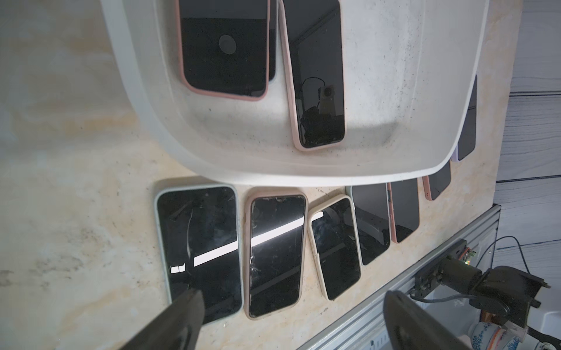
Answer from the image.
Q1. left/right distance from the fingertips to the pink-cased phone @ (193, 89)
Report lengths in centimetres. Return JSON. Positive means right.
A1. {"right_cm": -7.8}

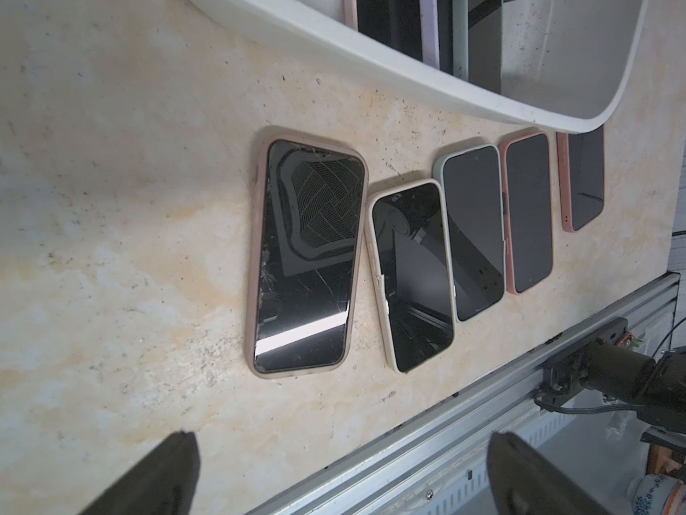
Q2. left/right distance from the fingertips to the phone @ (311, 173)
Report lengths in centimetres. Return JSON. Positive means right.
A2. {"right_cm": -1.3}

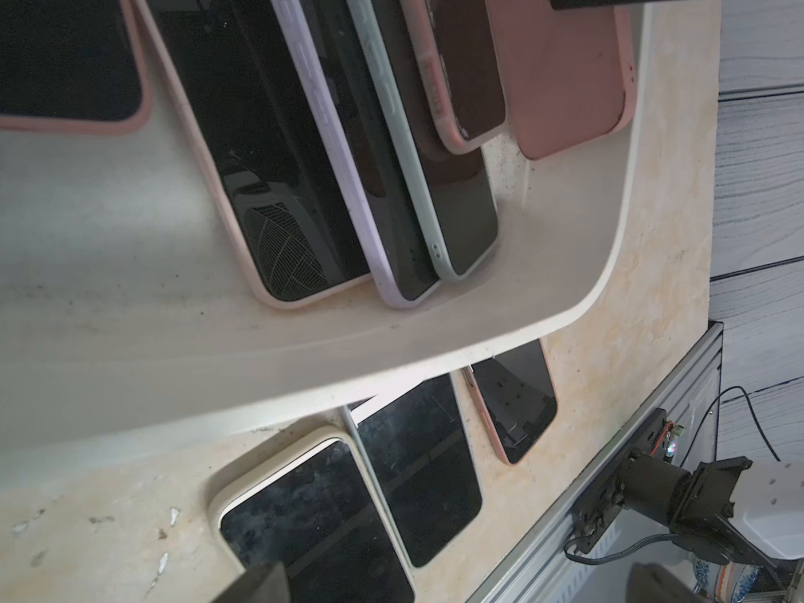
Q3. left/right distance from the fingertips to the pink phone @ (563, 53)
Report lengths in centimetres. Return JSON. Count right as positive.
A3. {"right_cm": 6.0}

